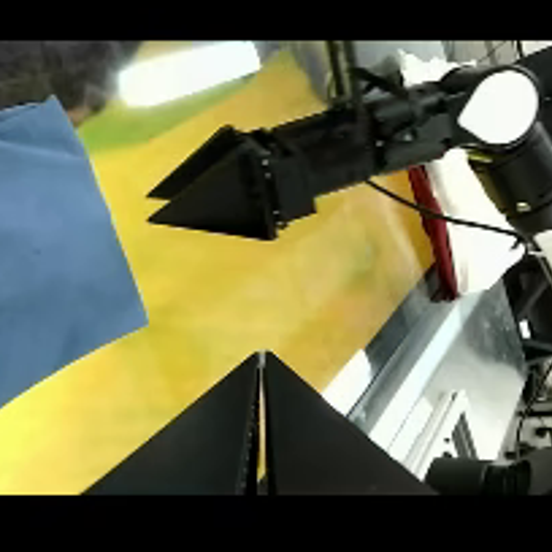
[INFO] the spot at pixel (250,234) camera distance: 43.8 centimetres
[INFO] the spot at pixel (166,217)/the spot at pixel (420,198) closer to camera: the spot at pixel (166,217)
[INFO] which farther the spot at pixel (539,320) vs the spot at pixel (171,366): the spot at pixel (539,320)
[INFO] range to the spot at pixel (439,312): 97.7 centimetres
